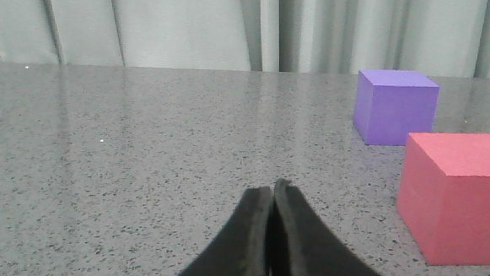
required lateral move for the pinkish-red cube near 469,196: right
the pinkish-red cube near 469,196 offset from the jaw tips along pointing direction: 10.0 cm
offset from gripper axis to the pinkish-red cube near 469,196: right by 11.0 cm / down by 4.7 cm
